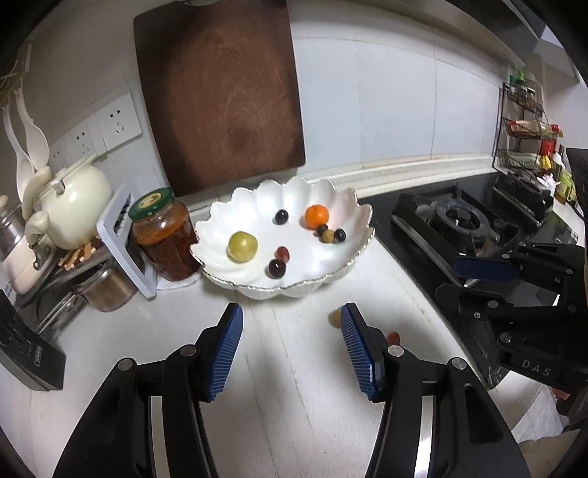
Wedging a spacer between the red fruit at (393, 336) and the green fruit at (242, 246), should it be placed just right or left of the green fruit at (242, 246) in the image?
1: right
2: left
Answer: 1: right
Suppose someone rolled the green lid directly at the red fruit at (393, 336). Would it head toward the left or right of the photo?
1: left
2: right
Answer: 2: right
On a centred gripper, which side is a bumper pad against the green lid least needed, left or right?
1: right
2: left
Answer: 1: right
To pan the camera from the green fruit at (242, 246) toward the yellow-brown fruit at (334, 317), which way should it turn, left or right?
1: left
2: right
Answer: 2: right
